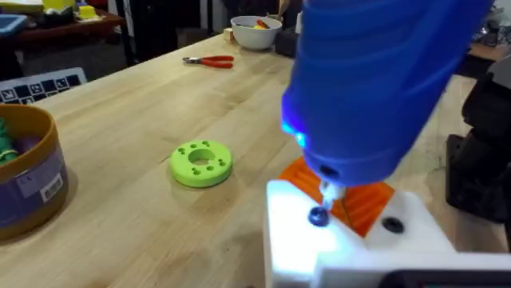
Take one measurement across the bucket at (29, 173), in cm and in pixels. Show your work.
Physical span ≈ 14.2 cm
Edge pixels: (34, 106), (34, 227)
Span in pixels = 227 - 106 = 121 px
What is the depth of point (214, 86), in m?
0.658
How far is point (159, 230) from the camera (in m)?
0.339
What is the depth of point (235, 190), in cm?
40.0
